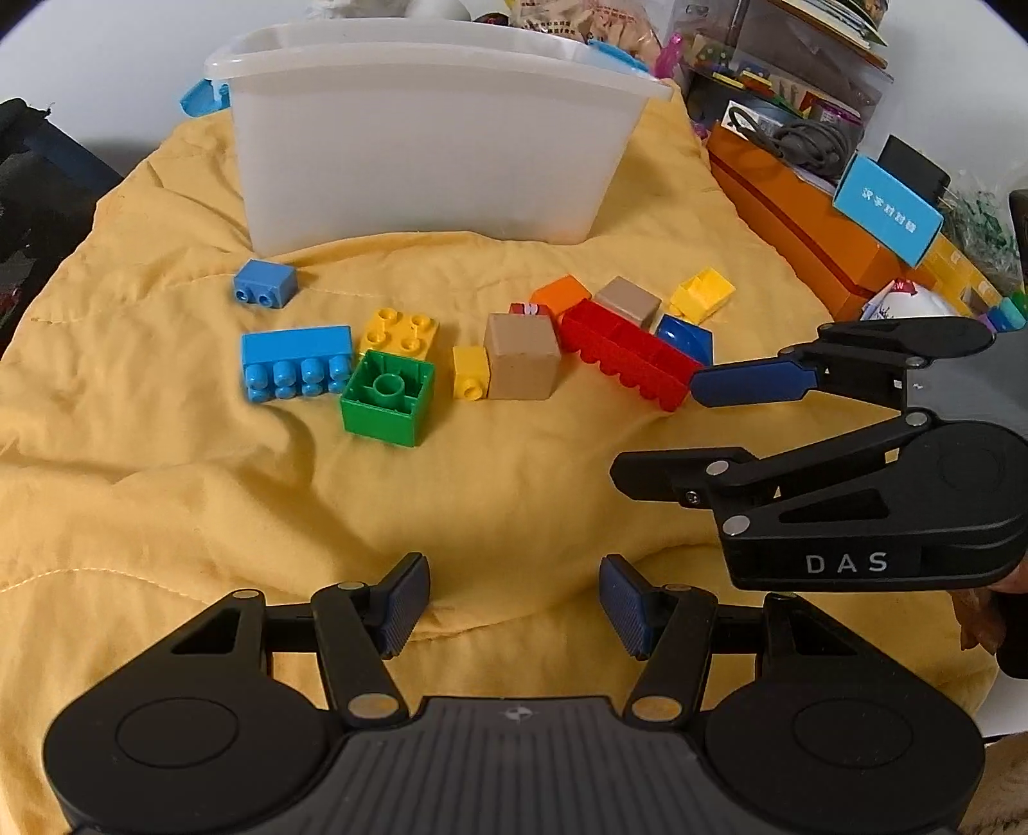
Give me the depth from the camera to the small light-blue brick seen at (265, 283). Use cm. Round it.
About 20 cm

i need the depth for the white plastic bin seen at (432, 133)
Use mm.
About 206 mm

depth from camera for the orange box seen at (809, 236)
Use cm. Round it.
About 34 cm

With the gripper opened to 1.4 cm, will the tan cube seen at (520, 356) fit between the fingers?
No

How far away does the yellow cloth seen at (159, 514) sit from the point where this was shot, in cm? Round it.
About 13 cm

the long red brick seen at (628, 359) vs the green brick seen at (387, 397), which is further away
The long red brick

